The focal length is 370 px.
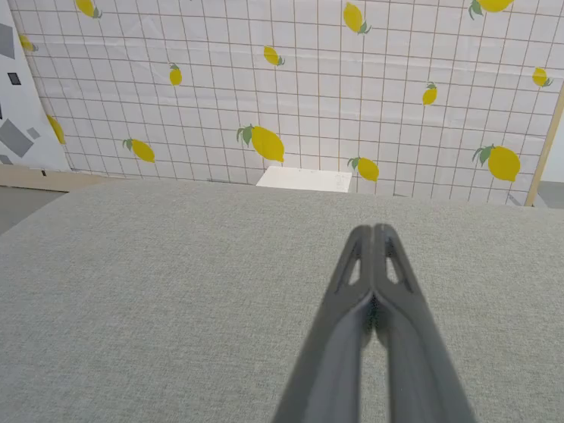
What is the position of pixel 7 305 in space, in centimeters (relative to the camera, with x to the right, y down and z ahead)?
(-20.9, 7.3, 32.5)

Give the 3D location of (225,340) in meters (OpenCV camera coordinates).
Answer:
(-0.037, 0.087, 0.263)

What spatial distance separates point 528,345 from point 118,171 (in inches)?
43.52

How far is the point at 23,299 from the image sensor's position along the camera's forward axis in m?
0.330

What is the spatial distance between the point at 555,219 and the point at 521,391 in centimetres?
24.4

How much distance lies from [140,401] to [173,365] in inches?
1.03

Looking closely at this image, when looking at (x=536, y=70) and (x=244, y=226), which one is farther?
(x=536, y=70)

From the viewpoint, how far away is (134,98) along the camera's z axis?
0.992 metres

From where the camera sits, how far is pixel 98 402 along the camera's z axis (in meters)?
0.241

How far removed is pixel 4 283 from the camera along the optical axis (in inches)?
13.85

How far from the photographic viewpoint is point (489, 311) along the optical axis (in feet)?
0.836

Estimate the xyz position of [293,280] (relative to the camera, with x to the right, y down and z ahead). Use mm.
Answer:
(9, 55, 306)

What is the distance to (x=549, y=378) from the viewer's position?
0.204 metres

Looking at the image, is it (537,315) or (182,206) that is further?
(182,206)

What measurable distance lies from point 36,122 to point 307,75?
2.431ft

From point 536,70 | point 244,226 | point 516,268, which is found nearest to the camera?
point 516,268

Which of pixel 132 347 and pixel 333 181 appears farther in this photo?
pixel 333 181

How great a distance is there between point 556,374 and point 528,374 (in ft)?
0.062

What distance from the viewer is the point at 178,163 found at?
1067 mm

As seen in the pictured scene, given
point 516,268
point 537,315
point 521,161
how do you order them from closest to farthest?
1. point 537,315
2. point 516,268
3. point 521,161

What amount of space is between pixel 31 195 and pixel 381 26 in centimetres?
111.2

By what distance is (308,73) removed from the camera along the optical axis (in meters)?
0.843

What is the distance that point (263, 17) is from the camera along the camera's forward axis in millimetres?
805
